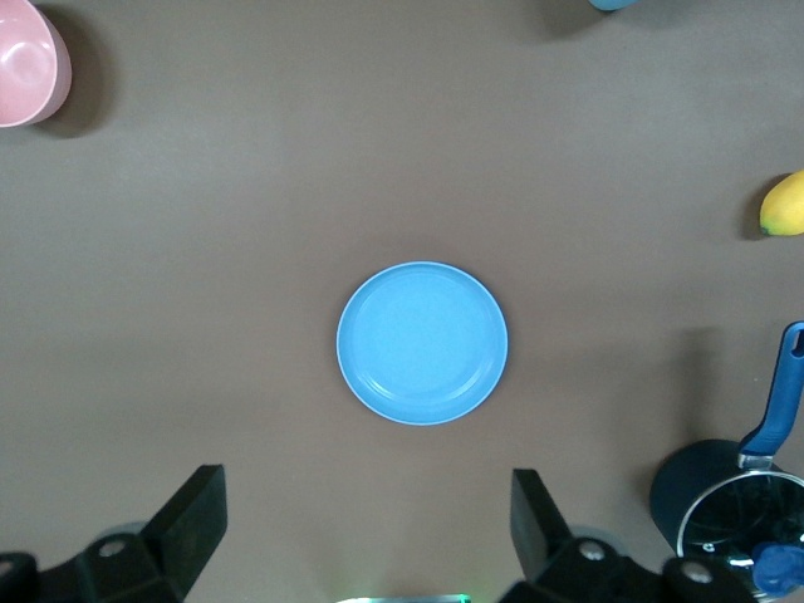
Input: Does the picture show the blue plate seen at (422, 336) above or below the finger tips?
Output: above
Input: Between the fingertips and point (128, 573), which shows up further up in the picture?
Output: the fingertips
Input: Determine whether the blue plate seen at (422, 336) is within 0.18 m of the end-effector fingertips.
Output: no
